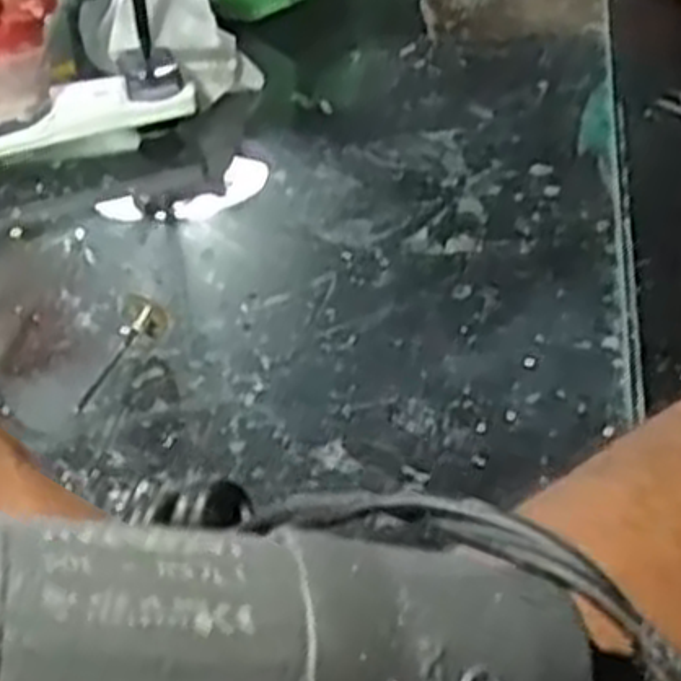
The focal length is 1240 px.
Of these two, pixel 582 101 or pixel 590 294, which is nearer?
pixel 590 294

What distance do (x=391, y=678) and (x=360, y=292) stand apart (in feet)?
1.057

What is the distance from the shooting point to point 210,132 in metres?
0.603

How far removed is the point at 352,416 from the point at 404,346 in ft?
0.131

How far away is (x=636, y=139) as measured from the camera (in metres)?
0.534

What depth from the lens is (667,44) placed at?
76.5cm

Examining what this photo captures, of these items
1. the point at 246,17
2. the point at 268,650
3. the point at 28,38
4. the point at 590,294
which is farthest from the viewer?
the point at 246,17

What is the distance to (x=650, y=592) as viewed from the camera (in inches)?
8.80

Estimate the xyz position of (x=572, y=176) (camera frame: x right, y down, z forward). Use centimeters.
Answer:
(9.3, -6.6, 50.5)

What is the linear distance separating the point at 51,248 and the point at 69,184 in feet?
0.249

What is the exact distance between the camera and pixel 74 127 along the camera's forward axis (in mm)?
548

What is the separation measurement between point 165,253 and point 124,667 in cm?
36.3

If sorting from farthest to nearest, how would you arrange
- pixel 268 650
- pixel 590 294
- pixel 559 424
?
pixel 590 294 → pixel 559 424 → pixel 268 650

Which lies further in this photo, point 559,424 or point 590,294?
point 590,294

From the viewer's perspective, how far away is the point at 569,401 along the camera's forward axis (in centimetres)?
39.0

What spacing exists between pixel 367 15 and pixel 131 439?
1.372 feet

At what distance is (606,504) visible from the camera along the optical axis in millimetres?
240

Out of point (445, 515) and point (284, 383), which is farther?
point (284, 383)

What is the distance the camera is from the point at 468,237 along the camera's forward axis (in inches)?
18.68

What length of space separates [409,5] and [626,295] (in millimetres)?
362

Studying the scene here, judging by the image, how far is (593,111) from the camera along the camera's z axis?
550 millimetres

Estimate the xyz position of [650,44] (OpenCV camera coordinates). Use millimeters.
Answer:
(189, -180, 765)

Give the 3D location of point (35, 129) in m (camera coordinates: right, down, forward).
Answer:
(-0.135, -0.093, 0.539)
